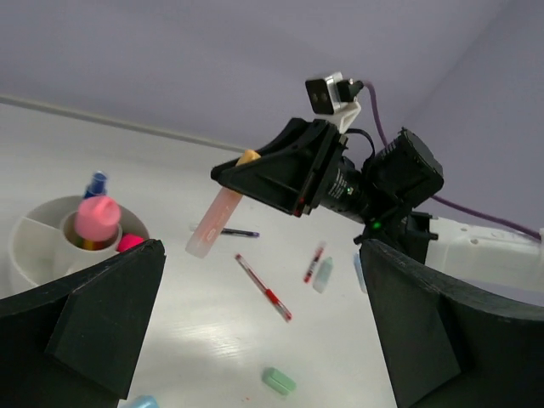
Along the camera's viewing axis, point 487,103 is 32.9 inches out.
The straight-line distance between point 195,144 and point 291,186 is 20.2 inches.
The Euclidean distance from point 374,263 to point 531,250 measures 12.1 inches.
